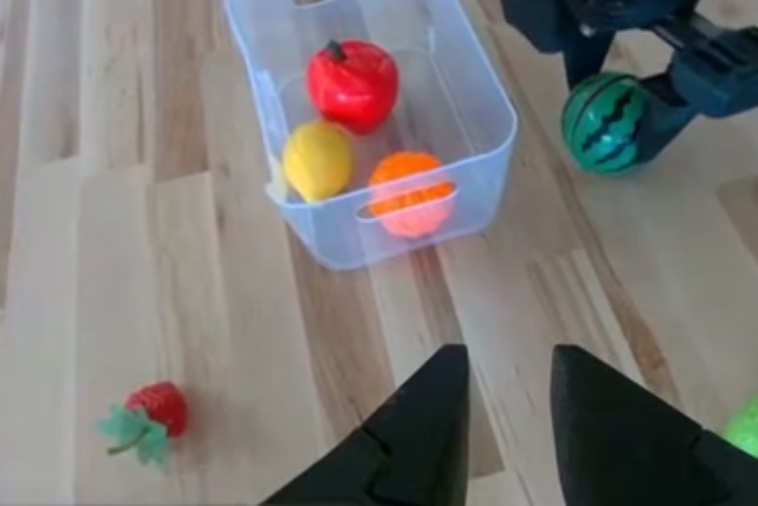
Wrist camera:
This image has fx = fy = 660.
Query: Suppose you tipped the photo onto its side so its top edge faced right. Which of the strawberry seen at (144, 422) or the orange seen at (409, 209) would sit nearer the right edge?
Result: the orange
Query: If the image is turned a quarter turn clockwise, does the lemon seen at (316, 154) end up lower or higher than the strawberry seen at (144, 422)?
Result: lower
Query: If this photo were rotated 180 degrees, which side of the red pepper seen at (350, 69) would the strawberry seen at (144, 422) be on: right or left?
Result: right
